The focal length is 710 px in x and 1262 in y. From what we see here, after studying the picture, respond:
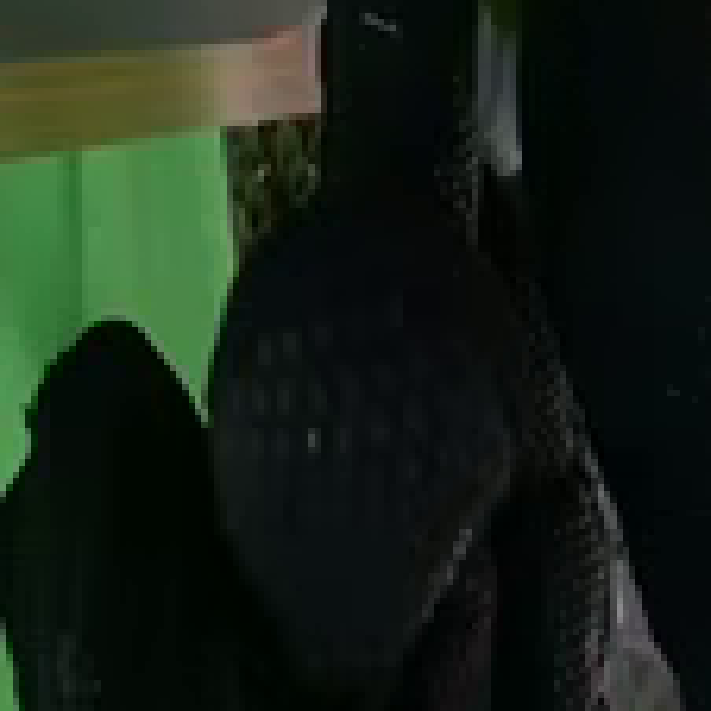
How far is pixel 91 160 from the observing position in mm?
1246

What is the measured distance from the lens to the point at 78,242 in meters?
1.248

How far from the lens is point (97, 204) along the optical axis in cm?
124.8

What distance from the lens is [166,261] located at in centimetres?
134.6
